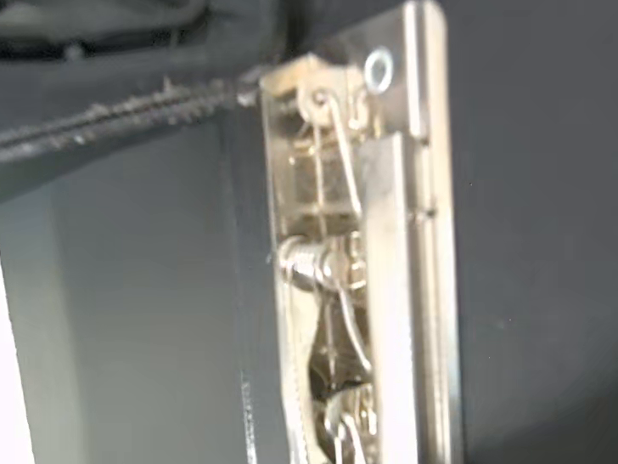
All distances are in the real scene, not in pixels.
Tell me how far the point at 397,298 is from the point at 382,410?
0.061 feet

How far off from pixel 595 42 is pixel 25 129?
0.082 metres

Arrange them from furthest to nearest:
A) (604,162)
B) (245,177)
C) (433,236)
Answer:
1. (245,177)
2. (433,236)
3. (604,162)

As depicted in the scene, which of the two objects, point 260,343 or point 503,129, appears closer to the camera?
point 503,129

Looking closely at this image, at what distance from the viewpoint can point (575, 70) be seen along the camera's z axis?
2.54 inches

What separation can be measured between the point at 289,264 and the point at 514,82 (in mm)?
50

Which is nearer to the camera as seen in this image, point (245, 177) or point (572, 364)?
point (572, 364)

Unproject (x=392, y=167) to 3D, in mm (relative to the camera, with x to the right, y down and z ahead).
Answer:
(13, -9, 87)

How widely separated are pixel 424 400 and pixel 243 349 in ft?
0.163

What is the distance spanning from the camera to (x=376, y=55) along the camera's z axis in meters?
0.088

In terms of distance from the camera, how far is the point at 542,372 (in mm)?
74

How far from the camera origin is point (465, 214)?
0.081 metres

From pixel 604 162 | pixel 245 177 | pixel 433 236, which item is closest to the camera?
pixel 604 162

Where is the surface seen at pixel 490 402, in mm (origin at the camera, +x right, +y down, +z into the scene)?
(27, 24, 82)

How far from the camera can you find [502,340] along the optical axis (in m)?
0.079

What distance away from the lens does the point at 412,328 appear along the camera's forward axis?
88 millimetres

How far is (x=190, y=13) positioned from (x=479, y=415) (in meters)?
0.076

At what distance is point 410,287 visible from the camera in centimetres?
8.7

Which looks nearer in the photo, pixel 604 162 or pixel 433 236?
pixel 604 162

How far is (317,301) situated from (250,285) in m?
0.024

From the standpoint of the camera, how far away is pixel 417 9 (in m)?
0.080

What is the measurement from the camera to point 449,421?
0.087 metres

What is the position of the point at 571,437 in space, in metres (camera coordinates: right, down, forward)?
(0.035, 0.025, 0.072)
